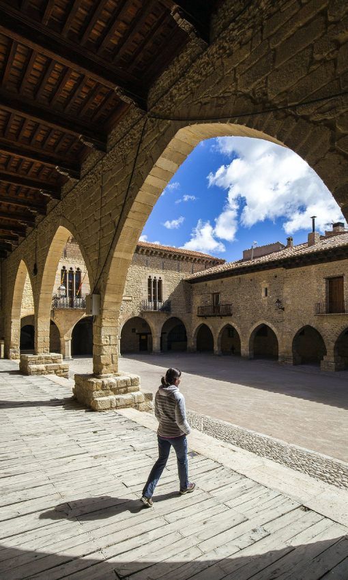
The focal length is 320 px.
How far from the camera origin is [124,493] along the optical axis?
9.33ft

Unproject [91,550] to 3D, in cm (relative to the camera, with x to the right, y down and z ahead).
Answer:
(-54, 171, 213)

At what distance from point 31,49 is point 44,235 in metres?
6.10

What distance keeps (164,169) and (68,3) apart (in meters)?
2.11

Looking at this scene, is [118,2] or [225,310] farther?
[225,310]

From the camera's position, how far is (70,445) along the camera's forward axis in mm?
3920

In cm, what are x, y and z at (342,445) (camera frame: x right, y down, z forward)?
(320, 295, 618)

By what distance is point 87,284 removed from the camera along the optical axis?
2195cm

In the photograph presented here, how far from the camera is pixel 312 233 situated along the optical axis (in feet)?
60.6

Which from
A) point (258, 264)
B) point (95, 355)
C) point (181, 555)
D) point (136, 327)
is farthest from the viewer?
point (136, 327)

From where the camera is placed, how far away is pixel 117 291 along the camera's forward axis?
5938 mm

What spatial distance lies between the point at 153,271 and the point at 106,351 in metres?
19.7

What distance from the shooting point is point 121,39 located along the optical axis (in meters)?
4.02

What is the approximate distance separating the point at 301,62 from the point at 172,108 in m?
2.08

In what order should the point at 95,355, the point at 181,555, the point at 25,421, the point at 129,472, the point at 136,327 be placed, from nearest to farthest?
the point at 181,555
the point at 129,472
the point at 25,421
the point at 95,355
the point at 136,327

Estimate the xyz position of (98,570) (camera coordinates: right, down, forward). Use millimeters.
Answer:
(-453, 1685, 1948)

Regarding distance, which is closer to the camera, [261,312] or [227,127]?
[227,127]

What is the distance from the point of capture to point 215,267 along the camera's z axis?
86.4 ft

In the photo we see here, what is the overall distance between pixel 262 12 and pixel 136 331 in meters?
24.3

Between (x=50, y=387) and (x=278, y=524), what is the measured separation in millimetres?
6249

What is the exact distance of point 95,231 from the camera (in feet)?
20.8

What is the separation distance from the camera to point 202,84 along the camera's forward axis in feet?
12.3

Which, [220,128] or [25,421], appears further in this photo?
[25,421]
